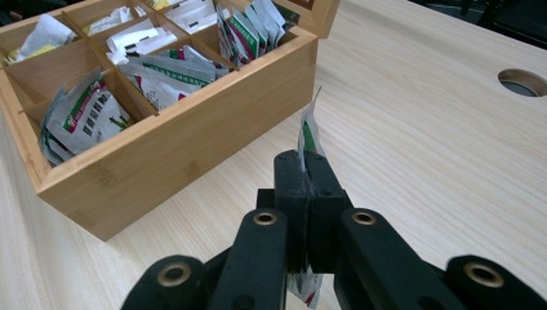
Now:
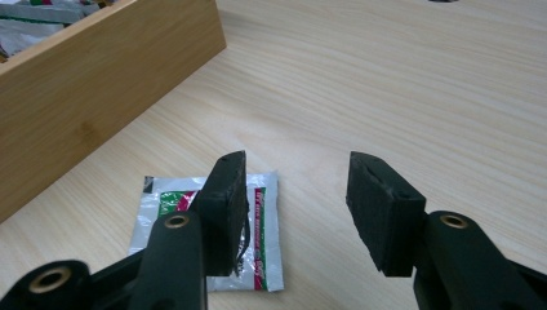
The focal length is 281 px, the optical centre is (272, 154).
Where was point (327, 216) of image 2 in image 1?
hidden
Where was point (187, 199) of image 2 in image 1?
hidden
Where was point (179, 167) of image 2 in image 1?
hidden
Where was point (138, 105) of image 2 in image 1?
[233, 148]
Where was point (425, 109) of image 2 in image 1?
[494, 211]
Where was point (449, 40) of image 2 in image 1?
[527, 140]
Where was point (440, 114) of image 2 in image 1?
[509, 220]
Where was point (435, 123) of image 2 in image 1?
[503, 228]
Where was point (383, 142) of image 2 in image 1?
[451, 237]
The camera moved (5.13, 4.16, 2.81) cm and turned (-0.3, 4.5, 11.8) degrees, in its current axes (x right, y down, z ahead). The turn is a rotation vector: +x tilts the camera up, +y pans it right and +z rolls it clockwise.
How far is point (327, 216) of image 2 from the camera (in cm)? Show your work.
In image 1: hidden, so can't triangulate
Depth: about 16.3 cm
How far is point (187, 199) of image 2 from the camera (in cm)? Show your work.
In image 1: hidden, so can't triangulate
Depth: about 17.0 cm
